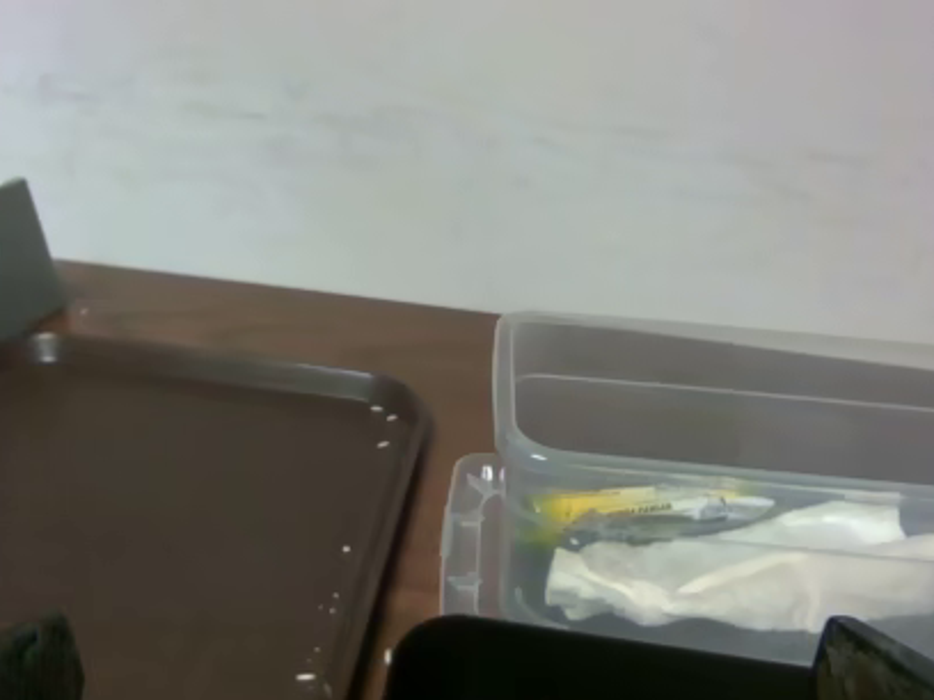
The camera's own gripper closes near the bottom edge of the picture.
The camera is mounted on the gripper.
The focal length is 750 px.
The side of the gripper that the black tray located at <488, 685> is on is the right.
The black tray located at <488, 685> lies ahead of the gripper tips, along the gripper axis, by 140mm.
